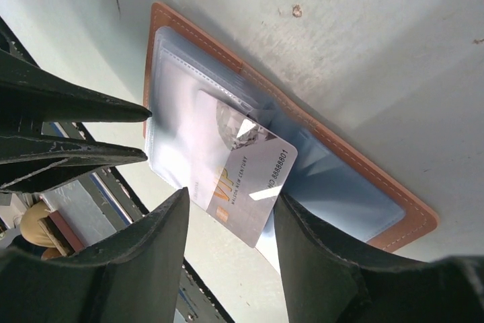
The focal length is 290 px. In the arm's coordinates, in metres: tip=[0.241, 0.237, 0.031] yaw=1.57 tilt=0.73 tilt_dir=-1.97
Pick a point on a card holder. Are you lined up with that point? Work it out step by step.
Card holder: at (394, 219)
Spot straight below the gripper: (236, 189)
Error right in the picture: about 0.070 m
Error up in the picture: about 0.012 m, ignoring height (the point only appears below the landing spot because of the viewpoint)
Picture right, in the arm's axes = (cos(yaw), sin(yaw)) = (cos(1.57), sin(1.57)) = (0.001, 1.000)
Picture up, in the arm's axes = (-sin(yaw), cos(yaw)) = (-1.000, 0.001)
Move = error right * picture right + error up * picture up = 0.070 * (0.001, 1.000) + 0.012 * (-1.000, 0.001) = (-0.012, 0.070) m
Goal = tip + move = (0.241, 0.237) + (-0.012, 0.070) = (0.229, 0.307) m
Length of the move = sqrt((-0.012)^2 + 0.070^2) = 0.071 m
Lined up (within 0.02 m)? 0.071 >= 0.02, so no
